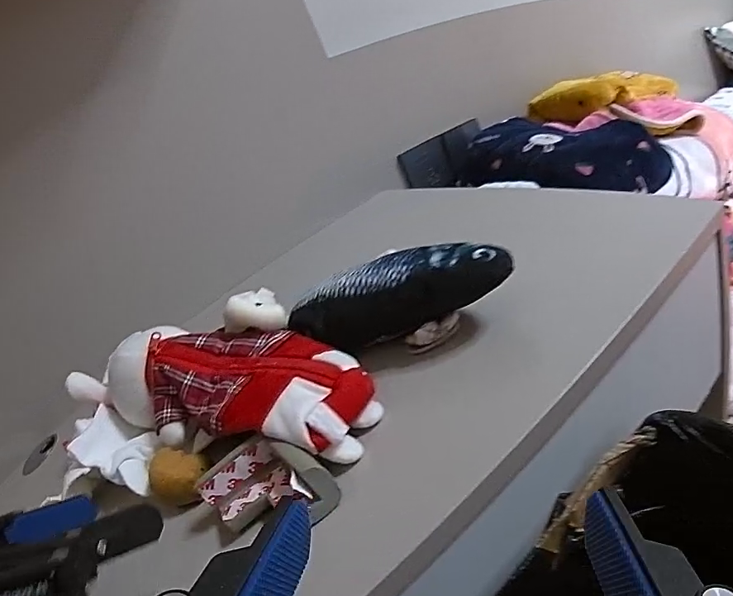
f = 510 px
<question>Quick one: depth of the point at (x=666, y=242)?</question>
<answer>12.9 inches</answer>
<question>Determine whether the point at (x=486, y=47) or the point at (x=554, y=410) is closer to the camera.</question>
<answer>The point at (x=554, y=410)</answer>
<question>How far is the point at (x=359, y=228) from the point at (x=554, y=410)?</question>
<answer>17.2 inches</answer>
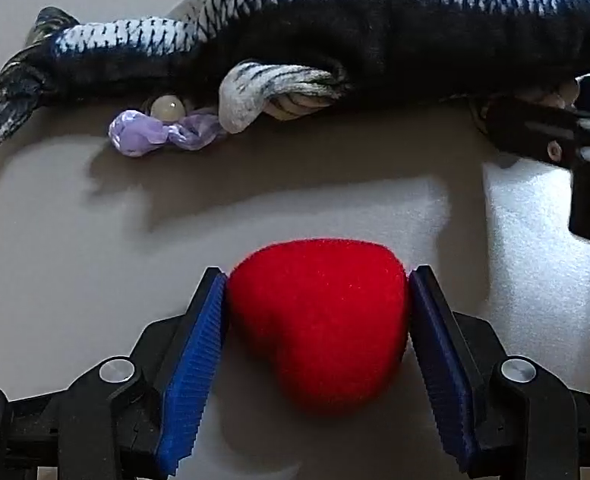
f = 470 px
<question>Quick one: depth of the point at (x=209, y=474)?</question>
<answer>4.4 inches</answer>
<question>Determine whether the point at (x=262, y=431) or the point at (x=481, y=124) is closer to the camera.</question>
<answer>The point at (x=262, y=431)</answer>
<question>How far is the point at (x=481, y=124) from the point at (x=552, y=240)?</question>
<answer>2.0 inches</answer>
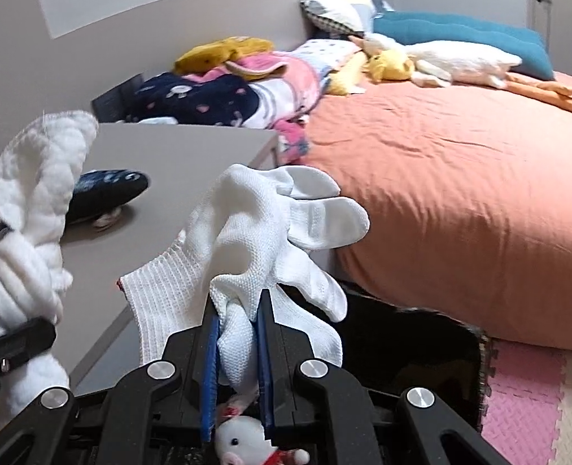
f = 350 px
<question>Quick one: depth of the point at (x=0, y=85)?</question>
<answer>18.1 inches</answer>
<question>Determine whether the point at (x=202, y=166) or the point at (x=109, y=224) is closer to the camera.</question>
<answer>The point at (x=109, y=224)</answer>
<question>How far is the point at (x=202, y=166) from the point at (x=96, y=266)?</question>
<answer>7.8 inches</answer>
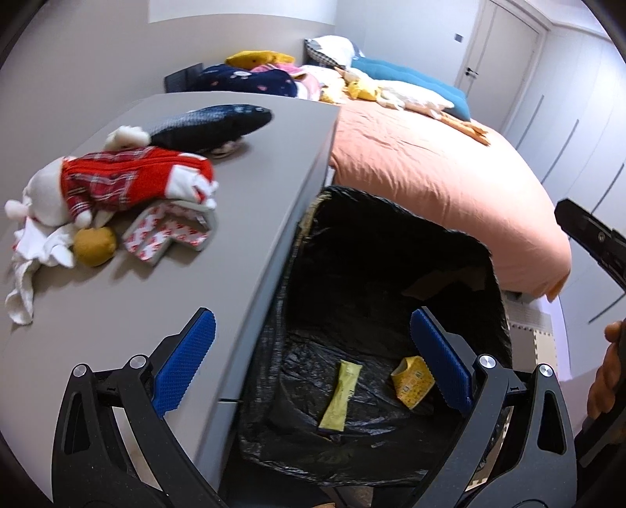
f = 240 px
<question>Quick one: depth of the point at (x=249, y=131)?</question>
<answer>10.3 inches</answer>
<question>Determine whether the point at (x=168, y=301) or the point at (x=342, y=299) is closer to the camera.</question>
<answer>The point at (x=168, y=301)</answer>
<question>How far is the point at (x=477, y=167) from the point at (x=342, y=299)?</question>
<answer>43.1 inches</answer>
